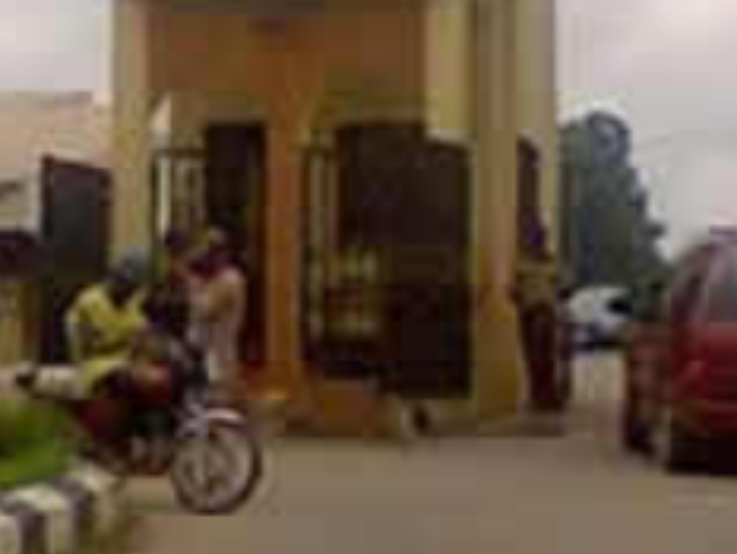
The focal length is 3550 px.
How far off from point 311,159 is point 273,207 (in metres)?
0.59

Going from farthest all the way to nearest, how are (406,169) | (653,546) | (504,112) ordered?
1. (504,112)
2. (406,169)
3. (653,546)

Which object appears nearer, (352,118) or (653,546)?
(653,546)

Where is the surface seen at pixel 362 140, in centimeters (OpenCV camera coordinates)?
(-5, -108, 2829)

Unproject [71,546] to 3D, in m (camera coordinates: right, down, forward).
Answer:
(-1.37, 1.24, 16.33)

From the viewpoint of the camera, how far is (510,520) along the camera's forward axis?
725 inches

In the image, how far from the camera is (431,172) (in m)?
28.2

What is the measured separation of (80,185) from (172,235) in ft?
8.81

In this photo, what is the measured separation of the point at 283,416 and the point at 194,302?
5.64 m

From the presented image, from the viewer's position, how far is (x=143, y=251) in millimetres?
28167

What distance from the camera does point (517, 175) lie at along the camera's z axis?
34920 mm

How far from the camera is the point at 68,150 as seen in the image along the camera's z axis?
53.7 meters

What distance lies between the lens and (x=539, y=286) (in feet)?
106

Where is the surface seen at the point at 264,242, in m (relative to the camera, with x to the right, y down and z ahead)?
(-0.90, -0.30, 30.77)

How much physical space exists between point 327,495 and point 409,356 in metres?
8.25

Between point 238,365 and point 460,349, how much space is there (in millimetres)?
3289

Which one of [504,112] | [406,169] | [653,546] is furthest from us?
[504,112]

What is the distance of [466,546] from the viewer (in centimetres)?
1675

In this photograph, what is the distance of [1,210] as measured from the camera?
51.0 metres

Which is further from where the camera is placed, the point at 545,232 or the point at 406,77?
the point at 545,232

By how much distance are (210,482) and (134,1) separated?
11.3 meters

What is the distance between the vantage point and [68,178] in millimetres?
31629

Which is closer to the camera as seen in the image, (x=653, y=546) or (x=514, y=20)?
(x=653, y=546)
